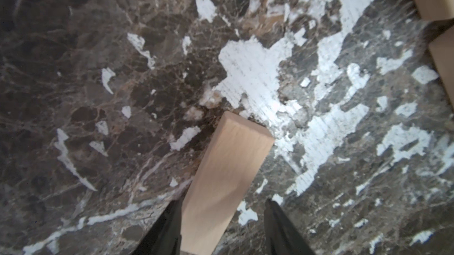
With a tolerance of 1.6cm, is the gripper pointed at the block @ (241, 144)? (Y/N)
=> N
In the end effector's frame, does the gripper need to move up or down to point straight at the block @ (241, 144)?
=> up
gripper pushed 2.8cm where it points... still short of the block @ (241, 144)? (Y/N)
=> N
